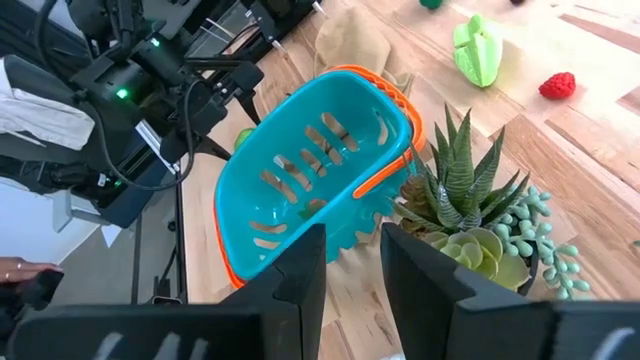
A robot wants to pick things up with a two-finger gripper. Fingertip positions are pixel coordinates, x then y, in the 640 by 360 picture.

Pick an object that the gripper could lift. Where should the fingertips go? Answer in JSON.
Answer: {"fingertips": [[522, 111], [598, 68]]}

